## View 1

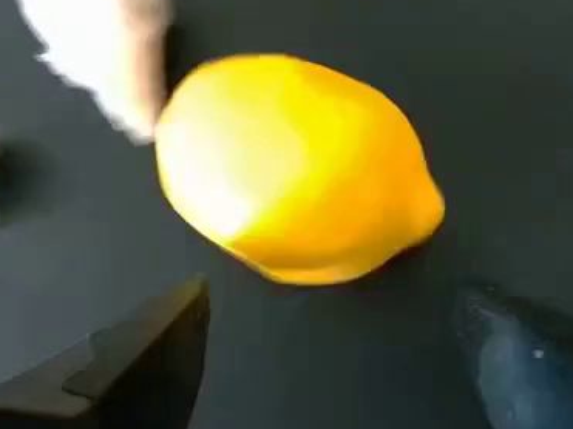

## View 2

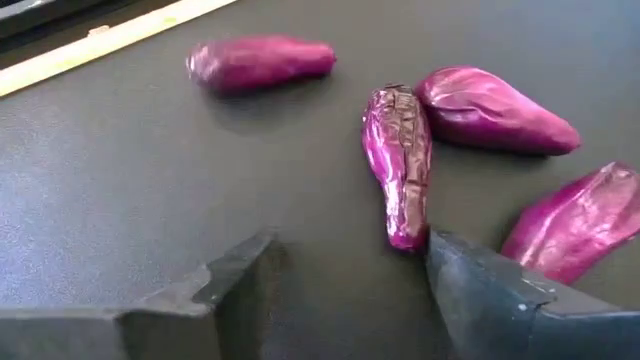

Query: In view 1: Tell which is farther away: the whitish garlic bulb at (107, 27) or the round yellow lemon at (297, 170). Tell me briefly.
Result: The whitish garlic bulb is the farther one.
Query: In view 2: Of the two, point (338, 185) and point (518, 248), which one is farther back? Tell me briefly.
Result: My answer is point (338, 185).
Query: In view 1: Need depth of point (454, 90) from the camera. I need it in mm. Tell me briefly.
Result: 144 millimetres, roughly.
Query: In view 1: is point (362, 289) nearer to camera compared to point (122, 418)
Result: no
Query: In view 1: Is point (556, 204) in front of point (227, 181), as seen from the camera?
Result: no
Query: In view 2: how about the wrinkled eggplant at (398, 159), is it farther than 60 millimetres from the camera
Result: yes
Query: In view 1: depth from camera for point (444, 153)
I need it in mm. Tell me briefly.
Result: Point (444, 153) sits about 140 millimetres away.
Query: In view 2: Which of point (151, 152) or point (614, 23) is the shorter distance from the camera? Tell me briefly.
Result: That would be point (151, 152).
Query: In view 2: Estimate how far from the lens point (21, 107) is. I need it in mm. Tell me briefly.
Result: Around 136 millimetres.
